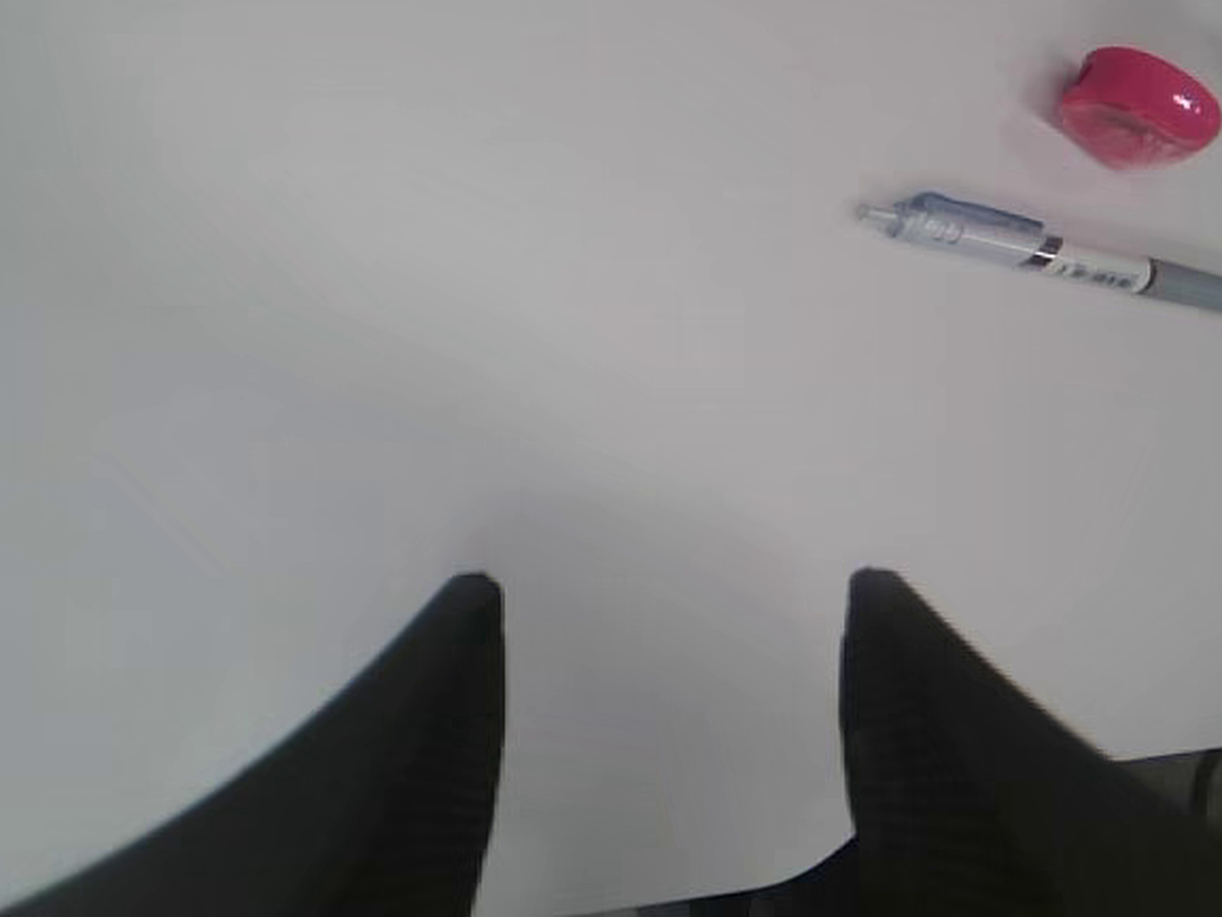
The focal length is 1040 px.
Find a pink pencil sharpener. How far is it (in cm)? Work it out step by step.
Location: (1138, 105)
Edges: (1074, 66), (1192, 154)
Size in the image = sqrt((1192 - 1074)^2 + (154 - 66)^2) = 147 px
True size ≈ 4.2 cm
Depth = focal length * true size / size in the image = 1040 * 4.2 / 147 = 29.7 cm
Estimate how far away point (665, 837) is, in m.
0.31
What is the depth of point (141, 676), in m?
0.28
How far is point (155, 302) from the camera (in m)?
0.27
